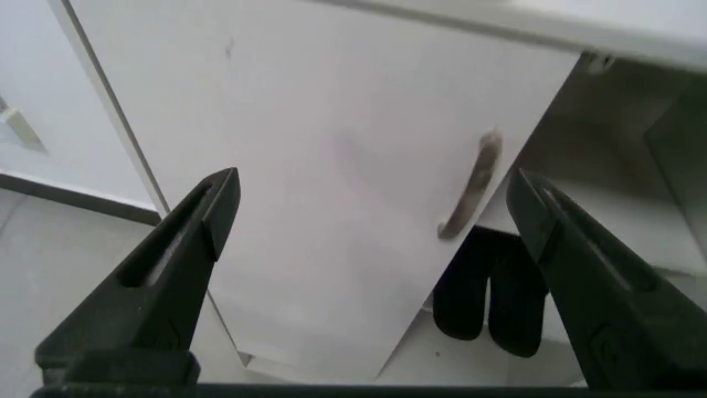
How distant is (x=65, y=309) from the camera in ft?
2.216

